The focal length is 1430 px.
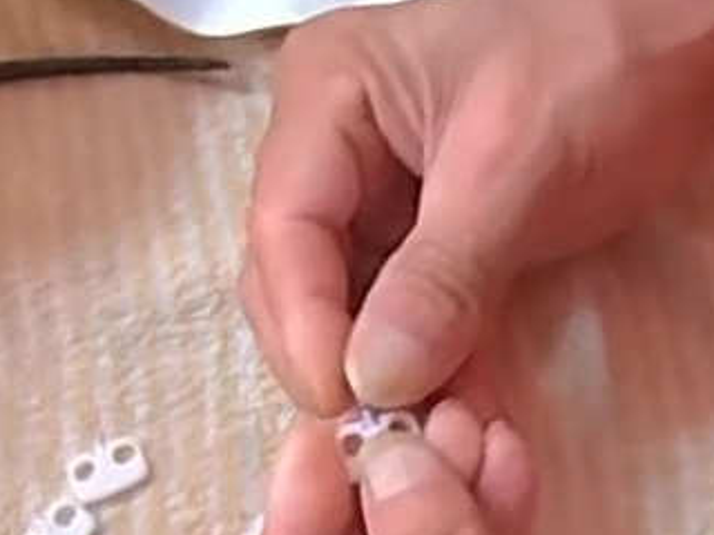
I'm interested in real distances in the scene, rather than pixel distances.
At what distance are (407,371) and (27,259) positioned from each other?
0.415 feet

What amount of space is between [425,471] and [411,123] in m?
0.075

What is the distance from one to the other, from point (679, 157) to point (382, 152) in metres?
0.070

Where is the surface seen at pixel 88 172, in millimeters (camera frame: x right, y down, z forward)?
(-71, -25, 378)

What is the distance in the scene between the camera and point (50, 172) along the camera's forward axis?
0.379 metres

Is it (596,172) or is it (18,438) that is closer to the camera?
(596,172)

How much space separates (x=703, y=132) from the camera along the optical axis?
326mm

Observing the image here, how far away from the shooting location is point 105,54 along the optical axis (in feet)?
1.278

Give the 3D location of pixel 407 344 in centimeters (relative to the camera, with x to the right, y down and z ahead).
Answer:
(1.0, 1.5, 28.6)

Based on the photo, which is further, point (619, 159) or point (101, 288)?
point (101, 288)

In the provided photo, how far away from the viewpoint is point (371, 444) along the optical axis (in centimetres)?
28.2

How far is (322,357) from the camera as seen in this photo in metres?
0.290

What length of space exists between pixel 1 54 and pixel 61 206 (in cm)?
5.0

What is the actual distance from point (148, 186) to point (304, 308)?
9.8cm

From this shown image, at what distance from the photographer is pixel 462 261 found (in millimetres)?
293

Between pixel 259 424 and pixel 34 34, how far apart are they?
0.129 metres

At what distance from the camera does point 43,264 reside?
14.33 inches

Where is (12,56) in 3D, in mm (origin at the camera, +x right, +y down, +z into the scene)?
(-95, -58, 392)

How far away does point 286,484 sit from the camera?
27.2cm

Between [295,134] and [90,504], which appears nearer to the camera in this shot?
[295,134]

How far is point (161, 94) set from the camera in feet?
1.252
